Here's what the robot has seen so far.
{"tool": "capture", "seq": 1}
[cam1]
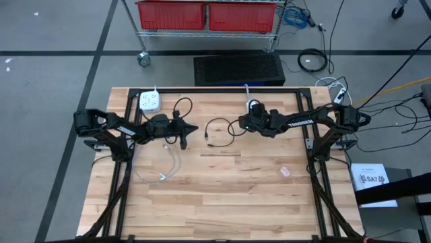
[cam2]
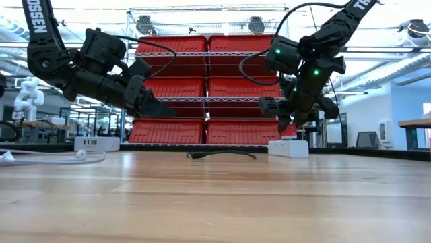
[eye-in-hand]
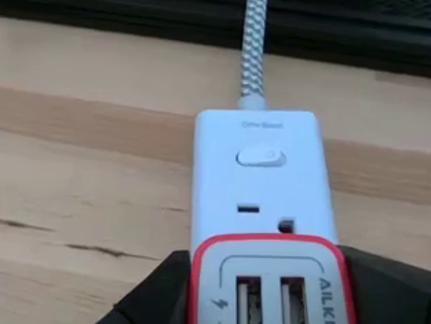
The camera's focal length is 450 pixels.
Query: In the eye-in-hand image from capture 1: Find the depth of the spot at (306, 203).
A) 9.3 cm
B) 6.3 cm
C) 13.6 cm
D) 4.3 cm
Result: C)
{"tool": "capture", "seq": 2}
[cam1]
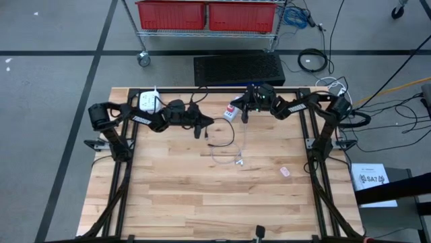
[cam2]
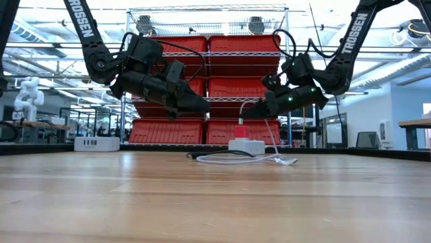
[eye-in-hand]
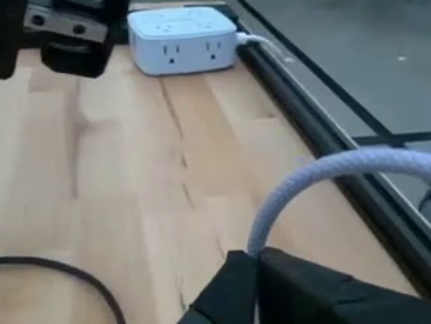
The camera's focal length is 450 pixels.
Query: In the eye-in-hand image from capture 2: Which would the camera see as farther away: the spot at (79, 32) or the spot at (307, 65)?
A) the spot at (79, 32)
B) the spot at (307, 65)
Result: B)
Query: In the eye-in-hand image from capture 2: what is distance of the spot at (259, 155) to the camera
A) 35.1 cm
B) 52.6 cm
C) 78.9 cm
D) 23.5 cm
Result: A)
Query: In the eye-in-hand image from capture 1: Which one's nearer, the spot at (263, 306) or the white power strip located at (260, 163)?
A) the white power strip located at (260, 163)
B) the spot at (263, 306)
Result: B)
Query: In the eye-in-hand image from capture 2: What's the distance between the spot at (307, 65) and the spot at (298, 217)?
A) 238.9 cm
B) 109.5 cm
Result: A)
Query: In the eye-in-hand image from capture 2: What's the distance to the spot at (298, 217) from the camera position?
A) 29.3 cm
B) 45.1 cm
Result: A)
